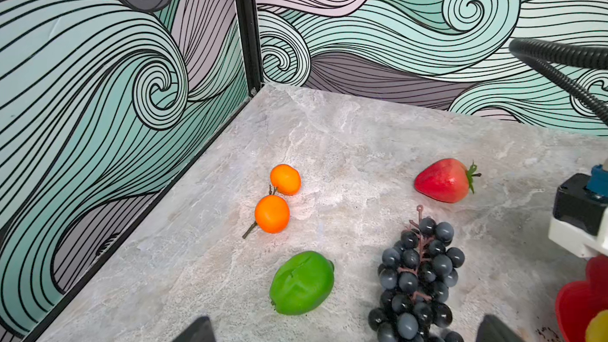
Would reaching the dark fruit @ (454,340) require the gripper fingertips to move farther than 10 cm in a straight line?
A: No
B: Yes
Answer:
B
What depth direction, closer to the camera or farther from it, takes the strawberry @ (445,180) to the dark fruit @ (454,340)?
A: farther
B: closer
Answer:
B
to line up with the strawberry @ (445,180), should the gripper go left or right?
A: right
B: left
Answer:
A
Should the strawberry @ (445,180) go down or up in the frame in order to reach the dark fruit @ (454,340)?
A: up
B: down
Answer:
B
